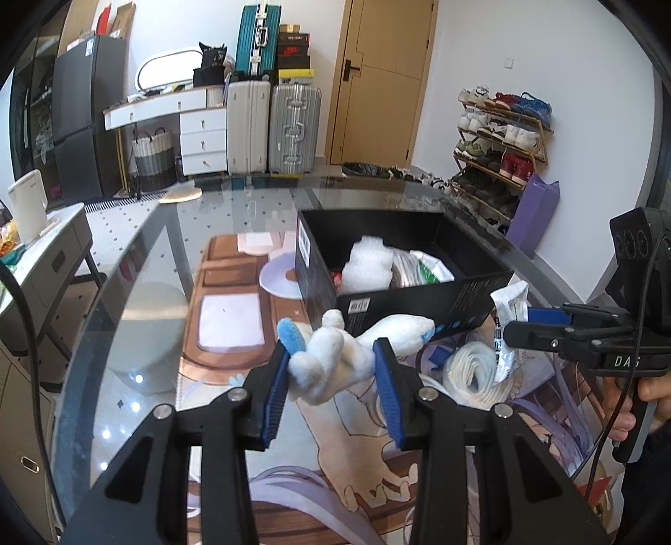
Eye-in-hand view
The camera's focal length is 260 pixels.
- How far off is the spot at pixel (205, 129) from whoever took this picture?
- about 55.4 inches
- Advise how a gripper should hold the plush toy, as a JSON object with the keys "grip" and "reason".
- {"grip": "gentle but secure, around the middle of the body", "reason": "it is soft and squashes easily, so a light squeeze is enough to hold it"}
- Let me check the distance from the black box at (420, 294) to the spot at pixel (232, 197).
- about 15.7 inches
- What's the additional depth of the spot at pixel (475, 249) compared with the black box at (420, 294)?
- about 3.0 inches
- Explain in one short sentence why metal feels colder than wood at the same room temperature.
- Metal conducts heat away from your skin faster than wood does.
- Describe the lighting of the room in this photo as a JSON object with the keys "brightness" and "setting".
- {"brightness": "well lit", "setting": "indoors"}
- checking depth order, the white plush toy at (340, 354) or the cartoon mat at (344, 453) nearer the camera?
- the white plush toy
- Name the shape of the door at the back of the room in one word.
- Rectangular
